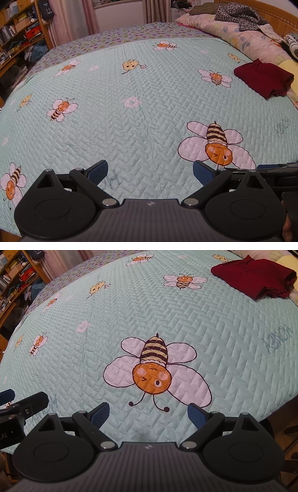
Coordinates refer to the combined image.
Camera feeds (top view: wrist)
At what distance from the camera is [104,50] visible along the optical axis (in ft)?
2.465

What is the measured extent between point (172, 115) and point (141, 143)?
11.1 cm

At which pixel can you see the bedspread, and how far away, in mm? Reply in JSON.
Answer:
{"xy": [130, 130], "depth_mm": 334}

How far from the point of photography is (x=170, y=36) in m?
0.860

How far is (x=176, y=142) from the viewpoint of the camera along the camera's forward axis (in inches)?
12.02

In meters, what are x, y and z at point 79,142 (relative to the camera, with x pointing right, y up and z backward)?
(-0.181, -0.036, -0.318)

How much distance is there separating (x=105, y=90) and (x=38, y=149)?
0.296 metres

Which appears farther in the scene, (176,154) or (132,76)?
(132,76)

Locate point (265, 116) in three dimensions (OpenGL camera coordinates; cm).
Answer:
(36.5, 3.7, -33.2)

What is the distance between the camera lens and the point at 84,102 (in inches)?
16.46

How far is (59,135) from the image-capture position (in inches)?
13.23

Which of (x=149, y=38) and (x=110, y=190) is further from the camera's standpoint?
(x=149, y=38)

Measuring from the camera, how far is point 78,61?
2.248 ft

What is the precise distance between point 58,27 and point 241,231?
8.661 ft

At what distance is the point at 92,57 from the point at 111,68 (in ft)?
0.893

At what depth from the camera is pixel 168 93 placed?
1.371 ft

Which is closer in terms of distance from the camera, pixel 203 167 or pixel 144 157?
pixel 203 167

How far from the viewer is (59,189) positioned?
63 mm
